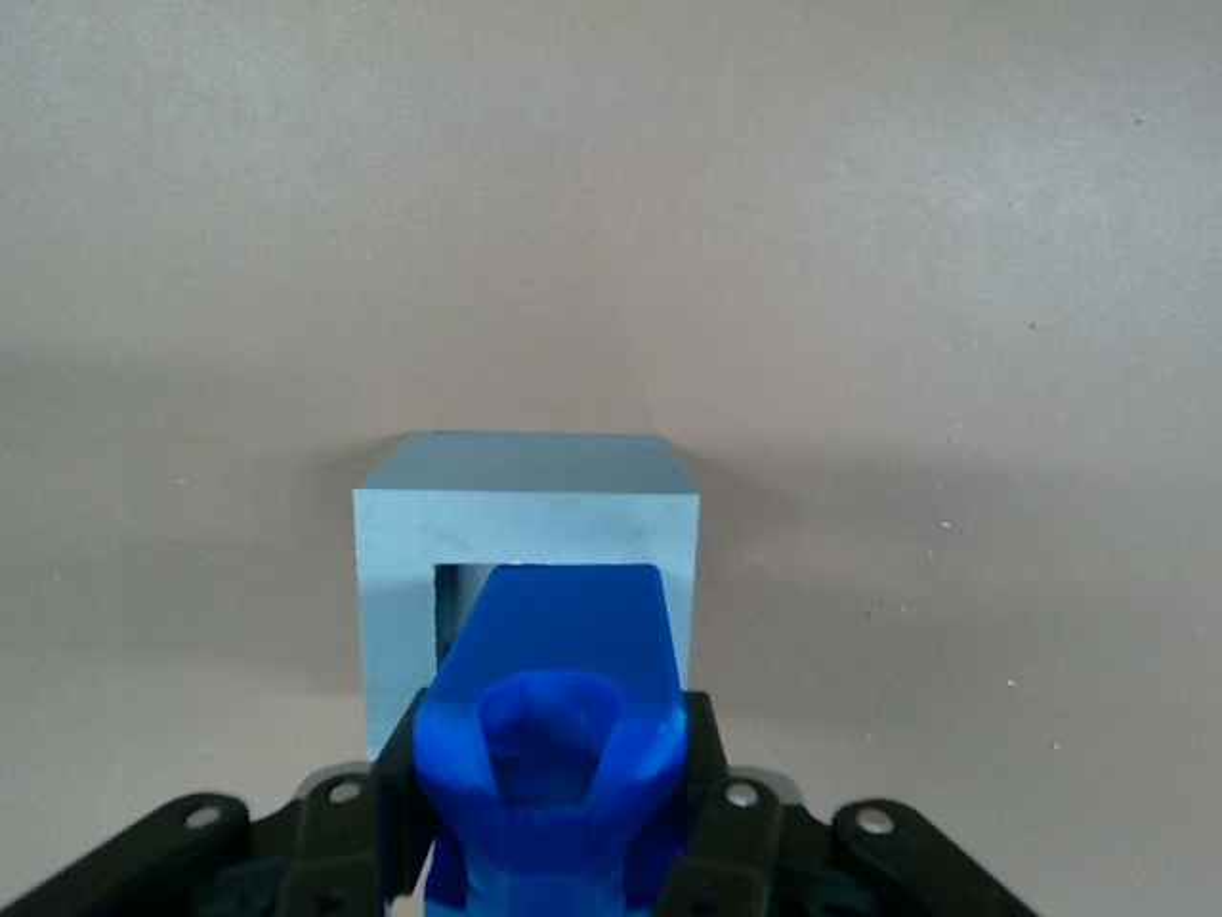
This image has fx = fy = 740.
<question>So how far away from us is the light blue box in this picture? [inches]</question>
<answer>8 in or so.</answer>
